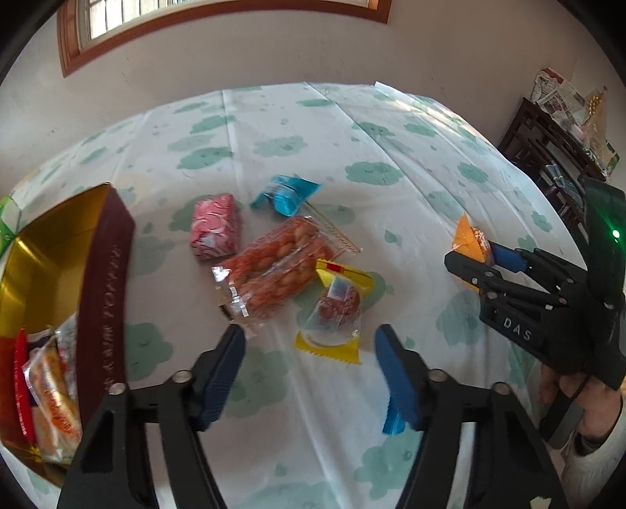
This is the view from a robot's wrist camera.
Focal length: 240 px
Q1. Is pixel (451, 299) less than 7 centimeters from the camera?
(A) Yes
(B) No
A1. B

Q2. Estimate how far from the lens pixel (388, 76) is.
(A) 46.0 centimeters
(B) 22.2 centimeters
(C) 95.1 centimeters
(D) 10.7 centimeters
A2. C

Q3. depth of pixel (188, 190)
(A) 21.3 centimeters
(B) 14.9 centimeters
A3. A

